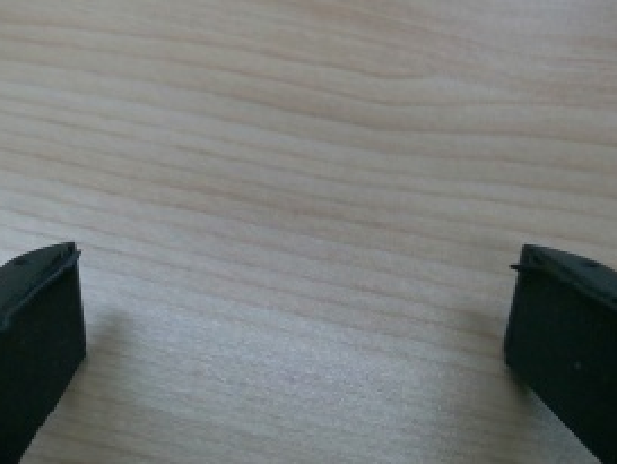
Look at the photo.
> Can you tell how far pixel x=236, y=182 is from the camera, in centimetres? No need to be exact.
It's roughly 12 centimetres from the lens.
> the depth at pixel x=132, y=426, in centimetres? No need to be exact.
Depth: 10 centimetres.
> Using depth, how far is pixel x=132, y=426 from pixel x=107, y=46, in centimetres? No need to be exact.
They're about 10 centimetres apart.
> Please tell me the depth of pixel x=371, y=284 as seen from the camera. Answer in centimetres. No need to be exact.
The depth is 12 centimetres.
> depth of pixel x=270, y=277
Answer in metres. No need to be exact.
Pixel x=270, y=277 sits about 0.11 metres away.
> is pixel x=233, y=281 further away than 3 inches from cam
yes
